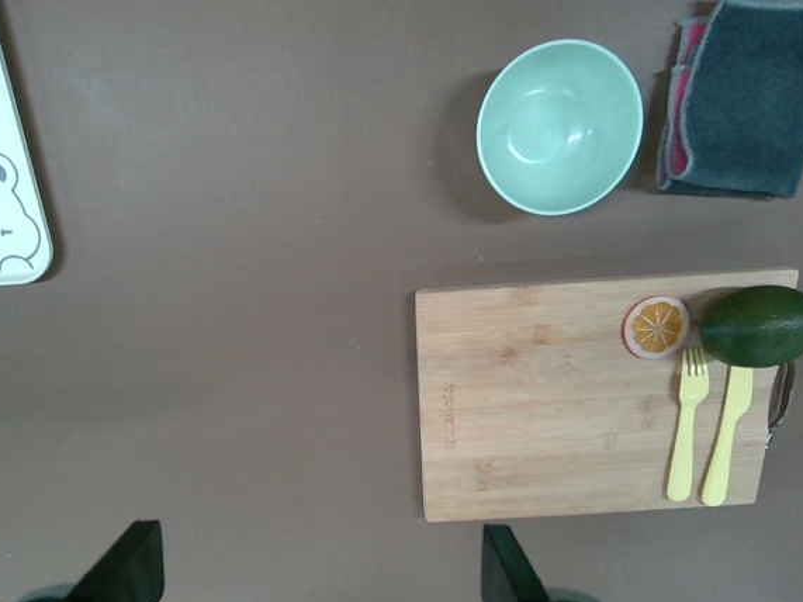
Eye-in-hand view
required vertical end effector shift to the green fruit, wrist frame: Up: 4.0cm.
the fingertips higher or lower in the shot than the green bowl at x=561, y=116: Lower.
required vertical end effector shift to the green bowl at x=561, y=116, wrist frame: Up: 20.5cm.
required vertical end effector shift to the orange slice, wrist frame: Up: 3.7cm.
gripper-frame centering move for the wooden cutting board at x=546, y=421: Right: 18.6cm, then down: 5.7cm.
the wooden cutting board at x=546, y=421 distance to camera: 51.2cm.
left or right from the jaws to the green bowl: Right.
